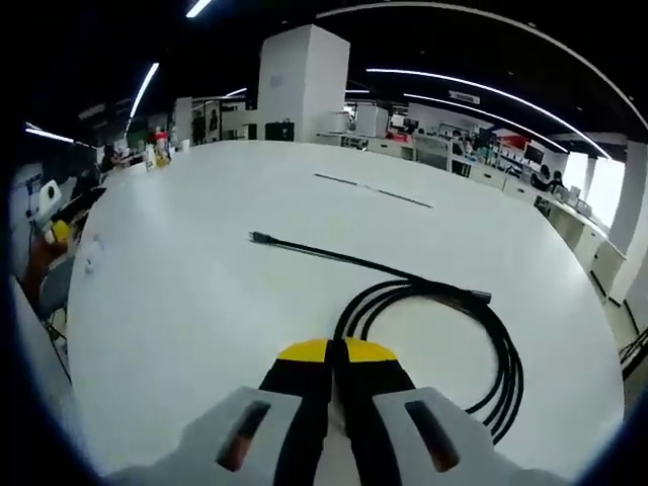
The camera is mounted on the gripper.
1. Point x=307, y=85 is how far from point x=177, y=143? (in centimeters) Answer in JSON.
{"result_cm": 206.2}
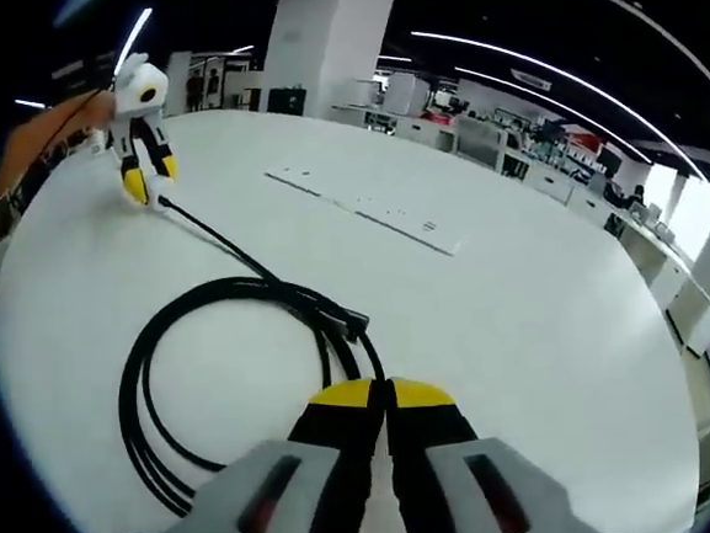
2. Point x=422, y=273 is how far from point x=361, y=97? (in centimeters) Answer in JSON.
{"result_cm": 269.9}
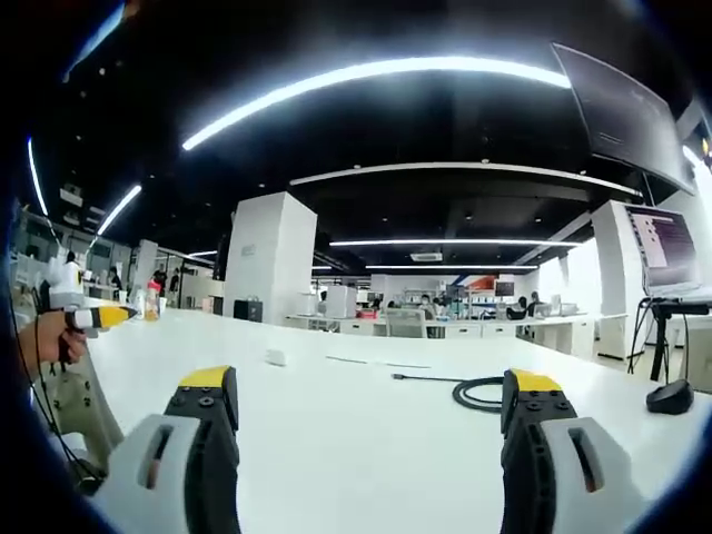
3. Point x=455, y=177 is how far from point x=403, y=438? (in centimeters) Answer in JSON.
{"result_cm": 349.2}
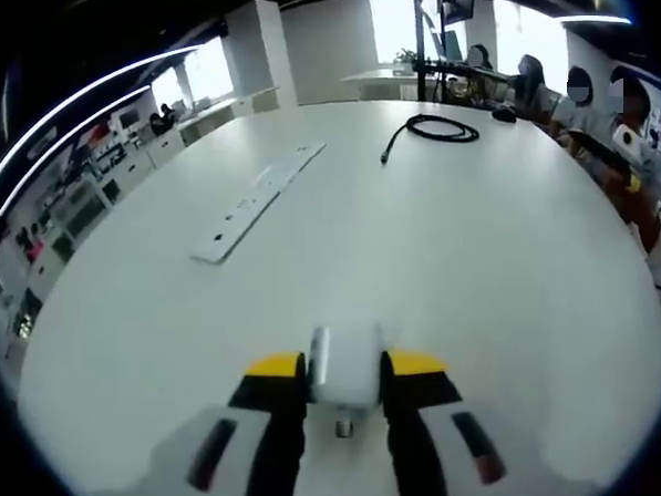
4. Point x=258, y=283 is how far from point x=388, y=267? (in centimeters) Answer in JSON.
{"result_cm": 10.9}
